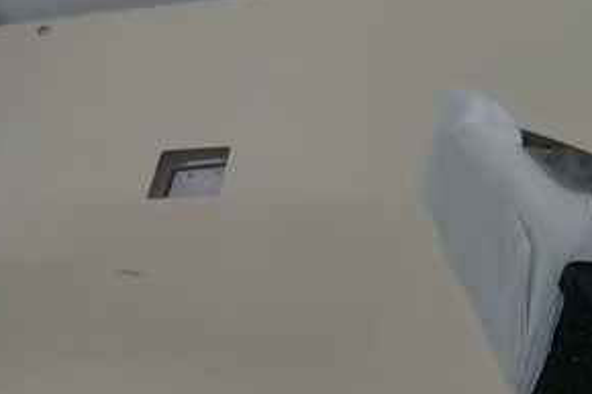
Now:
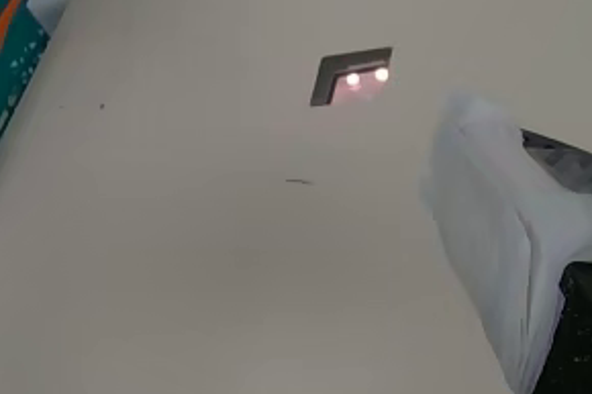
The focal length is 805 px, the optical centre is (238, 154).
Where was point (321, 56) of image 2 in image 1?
[161, 149]
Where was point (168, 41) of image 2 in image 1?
[6, 121]
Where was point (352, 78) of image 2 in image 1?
[189, 174]
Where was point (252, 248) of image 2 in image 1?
[79, 339]
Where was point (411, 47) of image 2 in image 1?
[249, 147]
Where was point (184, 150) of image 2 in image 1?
[15, 233]
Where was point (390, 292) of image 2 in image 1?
[217, 390]
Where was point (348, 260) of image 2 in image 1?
[176, 355]
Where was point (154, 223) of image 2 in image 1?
out of view
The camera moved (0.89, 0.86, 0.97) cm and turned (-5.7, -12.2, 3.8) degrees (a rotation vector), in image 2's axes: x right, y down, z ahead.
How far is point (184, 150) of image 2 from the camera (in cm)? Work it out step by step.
In image 1: (15, 233)
Lens distortion: small
Without the rotation = (15, 233) rotated by (5.7, 12.2, -3.8) degrees = (195, 160)
Shift in x = 195 − 184 = 11 px
Pixels from centre = 195 − 238 = -43 px
Depth = (focal length × move right − pixels from centre × move ahead) / shift = (805 × 0.89 − (-43) × 0.97) / 11 = (716.45 − (-41.71)) / 11 = 758.16 / 11 = 68.9 cm
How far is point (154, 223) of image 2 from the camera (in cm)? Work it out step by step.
In image 1: out of view, so can't triangulate
Estimated depth ≈ 64.8 cm
